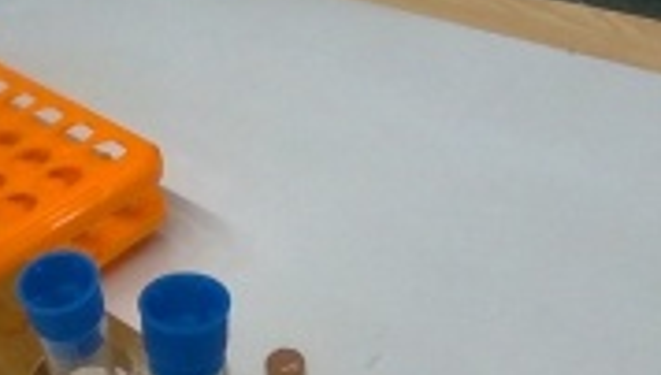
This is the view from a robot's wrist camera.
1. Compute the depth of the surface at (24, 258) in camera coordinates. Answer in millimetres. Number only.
279
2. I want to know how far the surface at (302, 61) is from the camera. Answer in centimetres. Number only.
46.9
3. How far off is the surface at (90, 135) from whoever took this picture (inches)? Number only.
13.0
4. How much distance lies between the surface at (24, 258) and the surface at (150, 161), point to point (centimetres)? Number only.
6.4
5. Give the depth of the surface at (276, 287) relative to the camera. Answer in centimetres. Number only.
32.2
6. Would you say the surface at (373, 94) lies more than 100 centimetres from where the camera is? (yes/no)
No.
